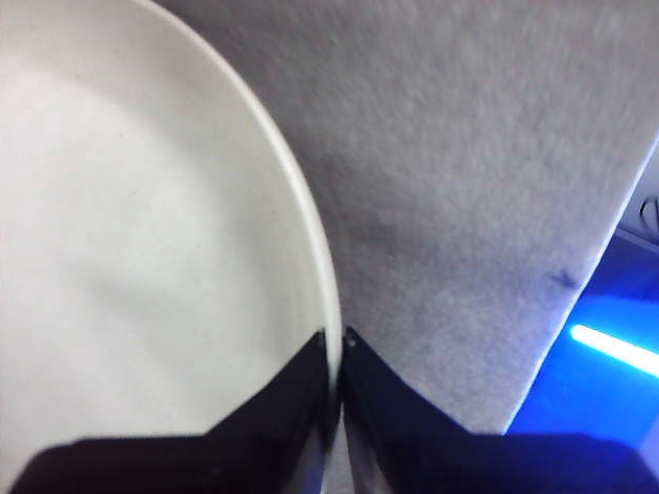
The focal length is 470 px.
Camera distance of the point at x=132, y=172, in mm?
approx. 169mm

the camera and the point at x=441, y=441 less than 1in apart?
nope

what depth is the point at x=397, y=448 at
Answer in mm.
approx. 67mm

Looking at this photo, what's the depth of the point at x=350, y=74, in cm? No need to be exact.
approx. 18cm

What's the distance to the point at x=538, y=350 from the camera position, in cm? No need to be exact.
approx. 17cm

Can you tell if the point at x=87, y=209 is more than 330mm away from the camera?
nope

